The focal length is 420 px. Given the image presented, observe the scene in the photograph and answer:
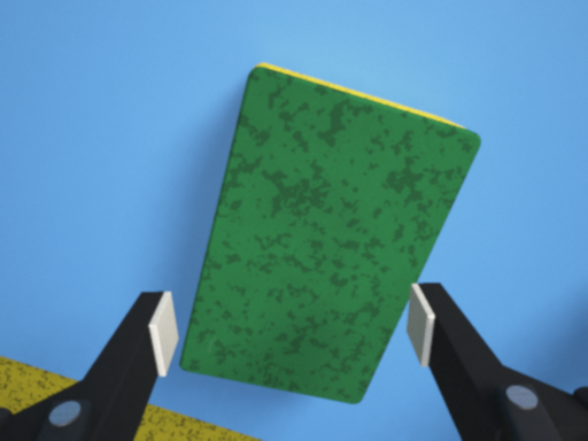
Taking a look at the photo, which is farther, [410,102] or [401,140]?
[410,102]

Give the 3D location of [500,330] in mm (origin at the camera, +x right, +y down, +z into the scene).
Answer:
(94, 50, 191)

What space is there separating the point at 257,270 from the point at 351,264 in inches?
1.24

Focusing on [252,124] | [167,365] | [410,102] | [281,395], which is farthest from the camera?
[281,395]

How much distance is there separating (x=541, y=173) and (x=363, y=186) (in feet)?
0.267

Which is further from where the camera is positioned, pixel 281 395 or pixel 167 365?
pixel 281 395

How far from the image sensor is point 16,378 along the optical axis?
0.196 metres

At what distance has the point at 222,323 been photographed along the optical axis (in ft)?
0.486

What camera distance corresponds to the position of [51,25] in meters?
0.137

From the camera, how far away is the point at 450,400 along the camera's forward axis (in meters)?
0.087

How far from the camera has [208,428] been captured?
21.2cm

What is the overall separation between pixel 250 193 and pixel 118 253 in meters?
0.073

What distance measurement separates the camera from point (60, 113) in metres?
0.148

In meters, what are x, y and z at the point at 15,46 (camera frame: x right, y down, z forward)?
(-0.092, -0.057, 0.139)

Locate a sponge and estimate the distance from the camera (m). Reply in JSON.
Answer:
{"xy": [319, 234], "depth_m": 0.136}

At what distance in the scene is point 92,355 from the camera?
0.619 ft

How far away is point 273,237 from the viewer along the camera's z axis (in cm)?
13.6
